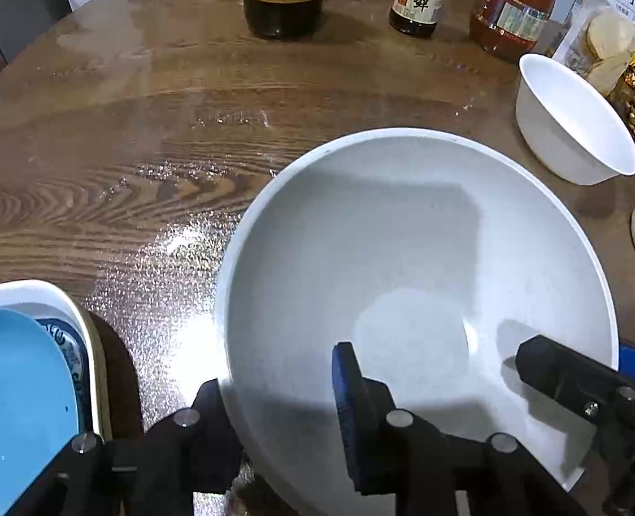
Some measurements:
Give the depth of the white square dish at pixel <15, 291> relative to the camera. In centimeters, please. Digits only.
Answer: 10.7
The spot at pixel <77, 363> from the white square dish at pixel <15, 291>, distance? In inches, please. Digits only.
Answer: 1.9
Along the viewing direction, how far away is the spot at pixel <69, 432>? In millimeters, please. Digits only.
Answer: 102
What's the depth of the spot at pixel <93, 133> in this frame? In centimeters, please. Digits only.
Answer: 18.3
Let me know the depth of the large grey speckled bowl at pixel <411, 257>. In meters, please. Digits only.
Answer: 0.145
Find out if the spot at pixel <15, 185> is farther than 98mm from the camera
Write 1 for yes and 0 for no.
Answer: 1
